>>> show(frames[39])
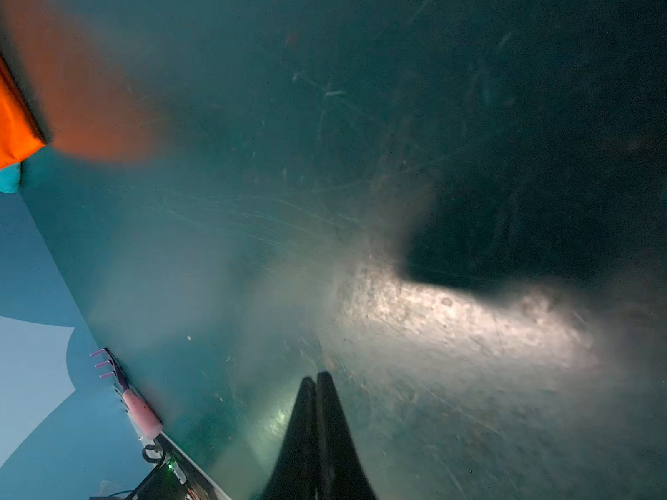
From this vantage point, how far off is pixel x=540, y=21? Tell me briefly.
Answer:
About 6.3 centimetres from the camera.
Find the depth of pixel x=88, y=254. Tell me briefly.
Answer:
About 33.9 centimetres.
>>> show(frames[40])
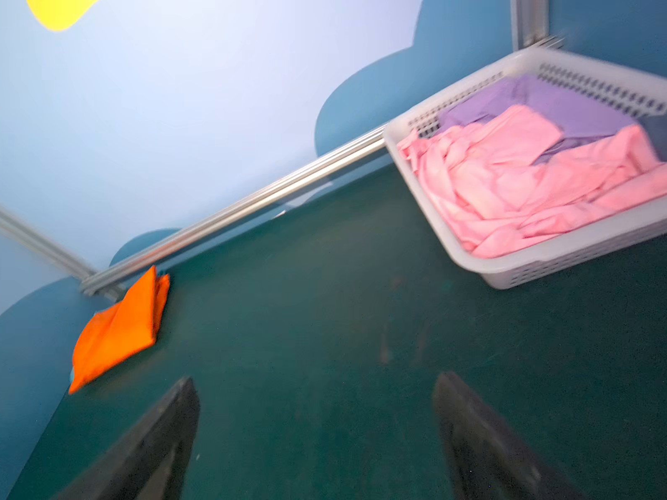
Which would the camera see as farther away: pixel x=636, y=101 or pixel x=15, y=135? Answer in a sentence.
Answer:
It would be pixel x=15, y=135.
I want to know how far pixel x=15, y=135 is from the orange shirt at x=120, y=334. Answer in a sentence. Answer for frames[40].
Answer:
It comes to 43.9 centimetres.
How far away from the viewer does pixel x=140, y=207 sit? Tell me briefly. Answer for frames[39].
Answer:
Roughly 20.1 centimetres.
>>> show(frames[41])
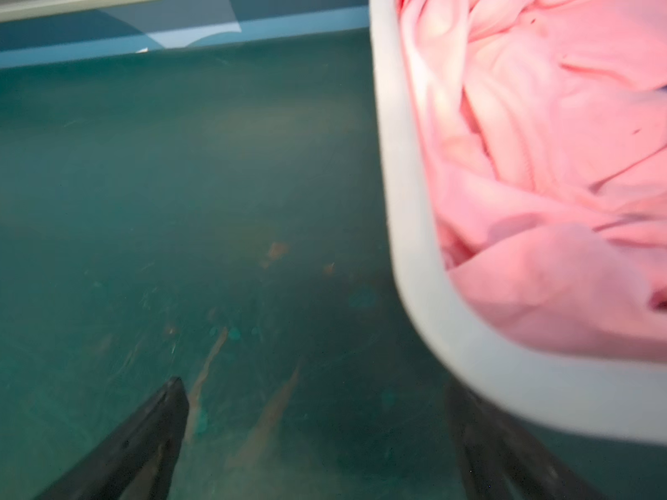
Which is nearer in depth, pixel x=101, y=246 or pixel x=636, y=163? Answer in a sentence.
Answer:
It's pixel x=636, y=163.
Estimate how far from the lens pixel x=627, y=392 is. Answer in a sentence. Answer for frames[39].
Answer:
I'd say 8.4 centimetres.
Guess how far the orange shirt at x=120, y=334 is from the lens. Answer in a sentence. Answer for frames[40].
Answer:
Its depth is about 60.2 centimetres.
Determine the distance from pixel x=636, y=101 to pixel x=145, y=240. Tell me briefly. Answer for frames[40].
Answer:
Roughly 93.2 centimetres in a straight line.
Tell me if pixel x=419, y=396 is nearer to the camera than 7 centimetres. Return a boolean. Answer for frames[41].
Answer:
false
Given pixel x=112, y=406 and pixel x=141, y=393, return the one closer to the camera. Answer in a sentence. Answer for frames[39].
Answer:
The nearer one is pixel x=141, y=393.
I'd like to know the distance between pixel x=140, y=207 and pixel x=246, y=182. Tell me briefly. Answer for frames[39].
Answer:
~12.9 centimetres
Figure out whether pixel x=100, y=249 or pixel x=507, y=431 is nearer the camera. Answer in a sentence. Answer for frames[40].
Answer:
The nearer one is pixel x=507, y=431.
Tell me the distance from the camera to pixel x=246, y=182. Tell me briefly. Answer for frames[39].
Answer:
Around 12.9 centimetres.
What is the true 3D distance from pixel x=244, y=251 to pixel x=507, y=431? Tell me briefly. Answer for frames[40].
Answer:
Estimated: 63.1 centimetres.
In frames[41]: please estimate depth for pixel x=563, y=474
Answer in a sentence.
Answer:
I'd estimate 6.5 centimetres.
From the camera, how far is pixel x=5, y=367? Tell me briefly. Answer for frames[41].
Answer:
Roughly 17.1 centimetres from the viewpoint.
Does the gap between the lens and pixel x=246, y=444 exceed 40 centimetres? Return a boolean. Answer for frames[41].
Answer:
false
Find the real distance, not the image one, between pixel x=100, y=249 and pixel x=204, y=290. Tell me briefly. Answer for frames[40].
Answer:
37.3 centimetres or so.
